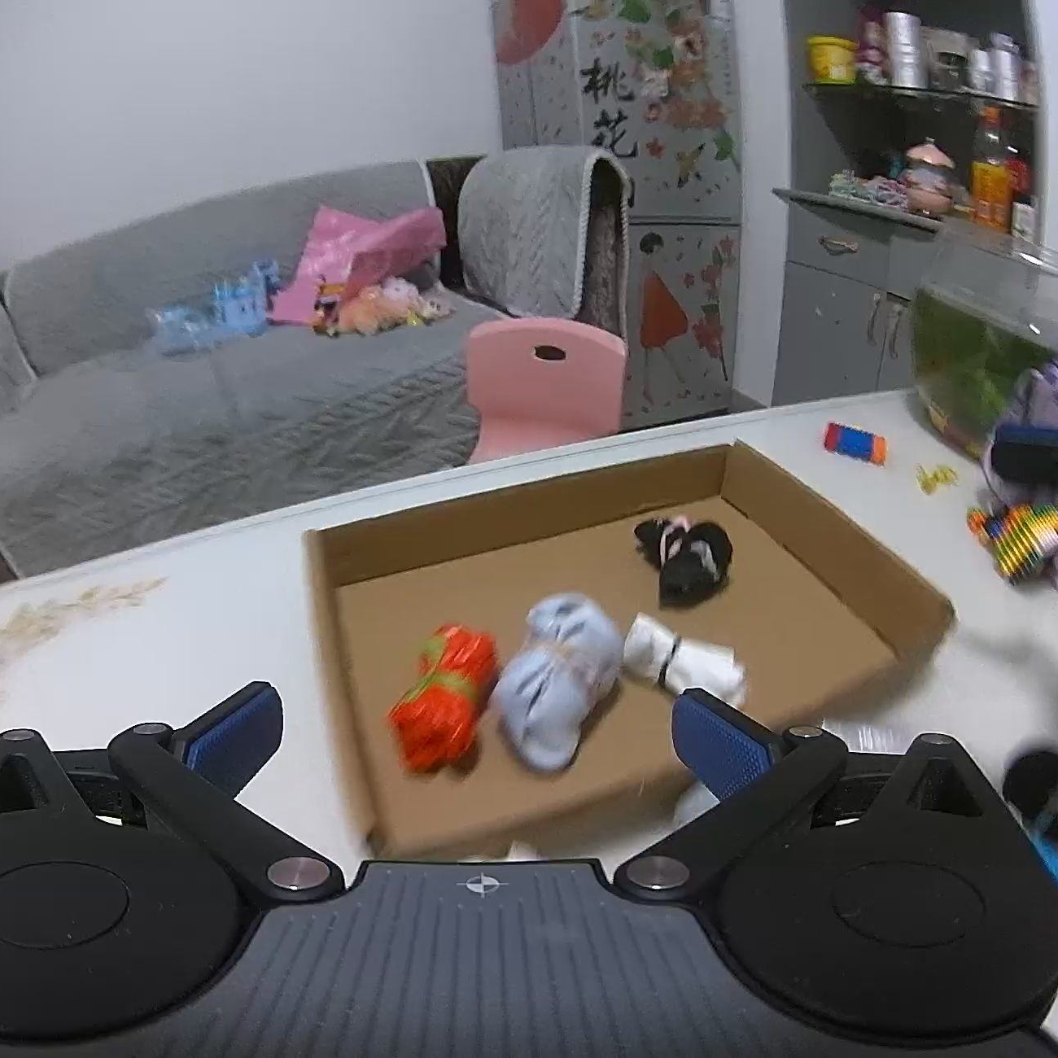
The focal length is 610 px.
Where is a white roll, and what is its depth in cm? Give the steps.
Pixel: (683, 659)
Opposite edges: (674, 695), (695, 641)
Span in the image = √((695 - 674)² + (695 - 641)²) = 58 px
Real span ≈ 2.9 cm
Depth = focal length × real span / span in the image = 610 × 2.9 / 58 = 30.5 cm
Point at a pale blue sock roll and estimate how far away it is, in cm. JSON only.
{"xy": [561, 675], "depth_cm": 26.4}
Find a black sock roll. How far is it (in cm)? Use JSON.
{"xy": [687, 557], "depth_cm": 34.6}
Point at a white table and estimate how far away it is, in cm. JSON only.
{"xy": [158, 651], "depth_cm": 35.4}
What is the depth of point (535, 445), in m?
0.982
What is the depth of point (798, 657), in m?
0.314
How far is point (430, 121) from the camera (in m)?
1.343
